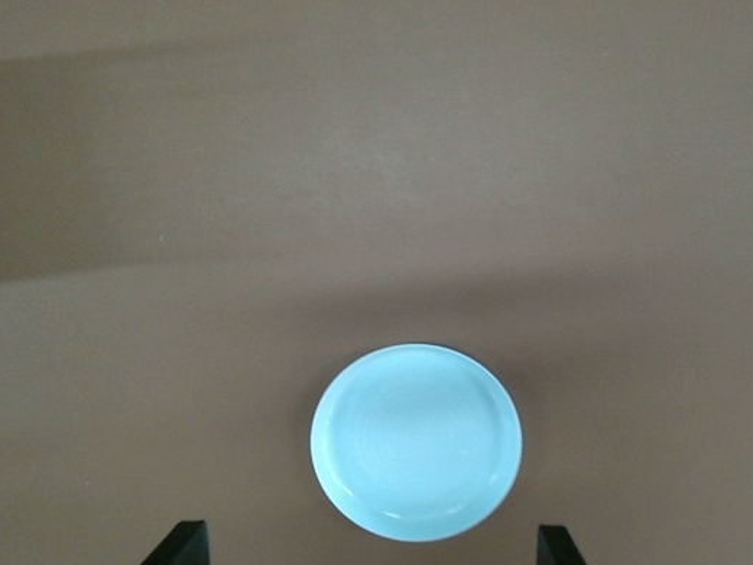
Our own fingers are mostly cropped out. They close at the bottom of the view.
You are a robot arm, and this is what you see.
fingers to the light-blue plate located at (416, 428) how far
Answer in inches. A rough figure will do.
13in

